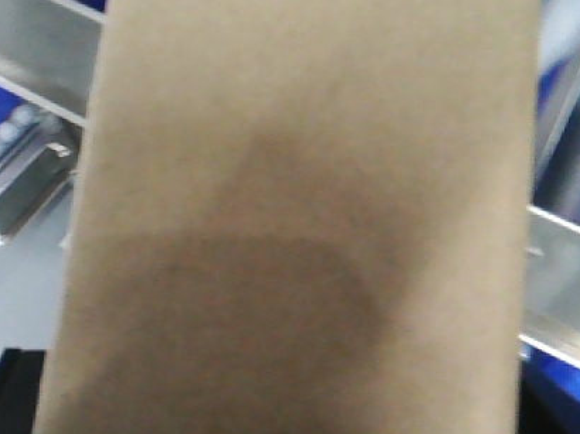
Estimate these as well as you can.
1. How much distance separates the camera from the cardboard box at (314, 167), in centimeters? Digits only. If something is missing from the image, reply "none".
8.0
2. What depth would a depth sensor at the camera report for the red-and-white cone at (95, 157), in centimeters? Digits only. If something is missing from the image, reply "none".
none
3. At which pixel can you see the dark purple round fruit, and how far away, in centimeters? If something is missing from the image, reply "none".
none
